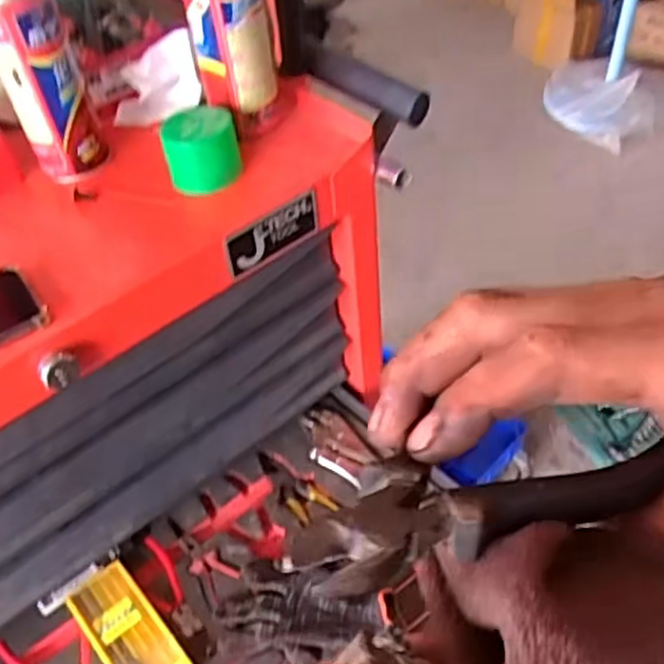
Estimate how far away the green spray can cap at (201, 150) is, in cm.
63.6
